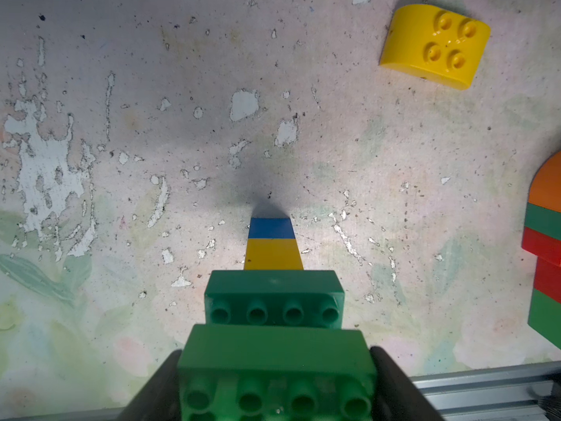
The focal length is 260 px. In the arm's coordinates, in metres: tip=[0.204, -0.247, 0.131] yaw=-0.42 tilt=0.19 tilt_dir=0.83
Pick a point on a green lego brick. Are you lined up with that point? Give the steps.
Green lego brick: at (277, 374)
Going straight down, the gripper lands at: (267, 224)
Gap right in the picture: about -0.001 m
Gap up in the picture: about 0.015 m (as if seen from straight overhead; perspective puts the point's pixel below the landing spot)
Picture right, in the arm's axes = (cos(yaw), sin(yaw)) = (cos(-0.42), sin(-0.42)) = (0.913, -0.408)
Picture up, in the arm's axes = (-sin(yaw), cos(yaw)) = (0.408, 0.913)
Move = gap right * picture right + gap up * picture up = -0.001 * (0.913, -0.408) + 0.015 * (0.408, 0.913) = (0.005, 0.014) m
Goal = tip + move = (0.204, -0.247) + (0.005, 0.014) = (0.209, -0.233) m
Length of the move = sqrt(0.005^2 + 0.014^2) = 0.015 m
Lined up (within 0.02 m)? 0.015 < 0.02, so yes
